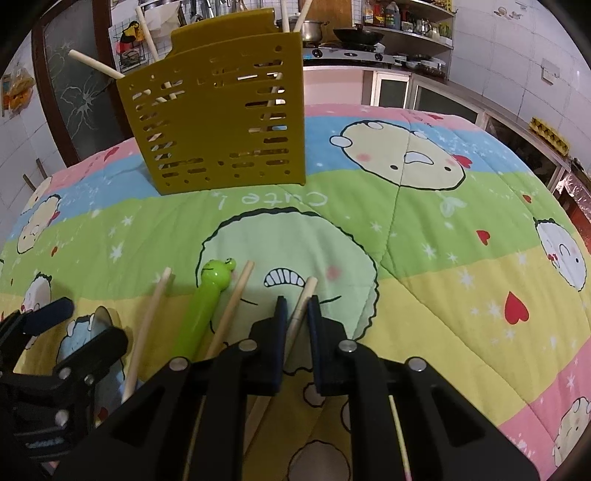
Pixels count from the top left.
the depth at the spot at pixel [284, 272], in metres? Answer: About 0.136m from the camera.
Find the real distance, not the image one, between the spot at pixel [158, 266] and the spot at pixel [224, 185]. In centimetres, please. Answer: My estimate is 9.6cm.
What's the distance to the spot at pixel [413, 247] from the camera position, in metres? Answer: It's about 0.141m away.
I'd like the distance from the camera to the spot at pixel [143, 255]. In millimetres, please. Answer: The spot at pixel [143, 255] sits about 148mm away.
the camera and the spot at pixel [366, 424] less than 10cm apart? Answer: yes
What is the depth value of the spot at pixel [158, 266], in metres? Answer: Depth: 0.140m.
